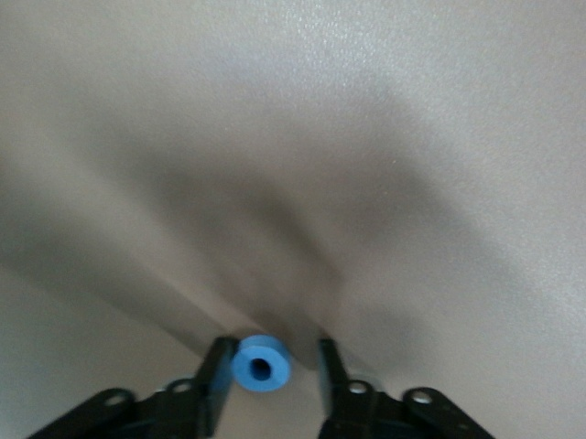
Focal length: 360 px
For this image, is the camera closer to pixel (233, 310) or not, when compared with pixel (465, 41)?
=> no
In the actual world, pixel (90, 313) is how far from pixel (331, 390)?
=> 4.5 inches
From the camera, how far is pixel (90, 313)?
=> 6.3 inches
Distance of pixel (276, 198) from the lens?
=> 5.5 inches
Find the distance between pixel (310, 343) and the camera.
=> 6.2 inches
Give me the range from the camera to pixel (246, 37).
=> 4.8 inches
